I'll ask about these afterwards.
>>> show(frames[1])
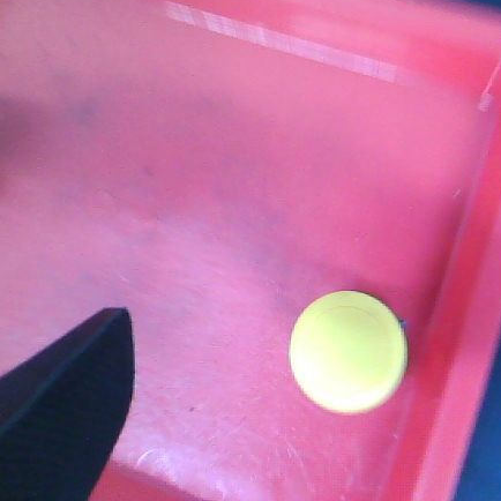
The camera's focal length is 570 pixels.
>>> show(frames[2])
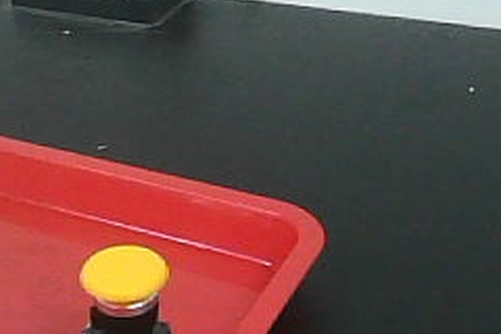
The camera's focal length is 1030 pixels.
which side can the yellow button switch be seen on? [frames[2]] Left.
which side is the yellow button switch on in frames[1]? Right.
